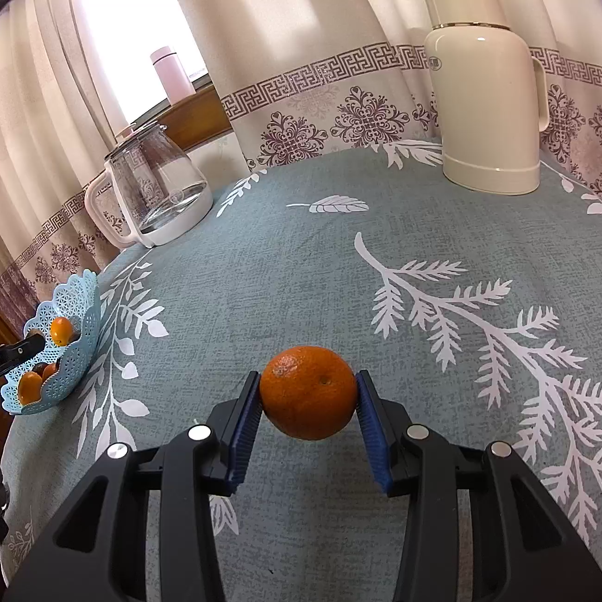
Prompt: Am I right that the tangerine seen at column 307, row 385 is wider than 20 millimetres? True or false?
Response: true

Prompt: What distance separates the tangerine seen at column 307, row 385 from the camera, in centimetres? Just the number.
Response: 10.1

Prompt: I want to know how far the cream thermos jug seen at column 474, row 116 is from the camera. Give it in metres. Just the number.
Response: 0.196

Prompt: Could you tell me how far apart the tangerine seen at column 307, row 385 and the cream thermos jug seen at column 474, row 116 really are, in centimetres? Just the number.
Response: 28.3

